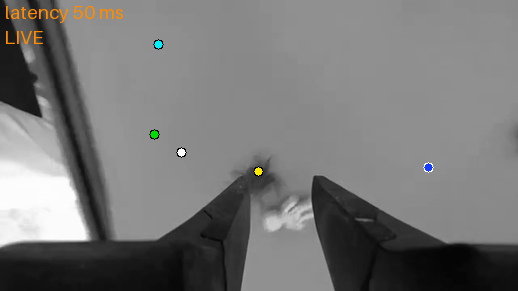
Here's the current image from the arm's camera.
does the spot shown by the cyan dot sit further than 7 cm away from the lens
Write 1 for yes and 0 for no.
1
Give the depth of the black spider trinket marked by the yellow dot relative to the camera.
The black spider trinket marked by the yellow dot sits about 16.9 cm away.
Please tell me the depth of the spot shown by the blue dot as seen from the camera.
I'd say 17.0 cm.
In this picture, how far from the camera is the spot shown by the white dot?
Around 16.6 cm.
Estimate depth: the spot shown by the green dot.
Estimated at 16.3 cm.
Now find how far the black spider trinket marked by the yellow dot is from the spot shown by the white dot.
Somewhere around 5.0 cm.
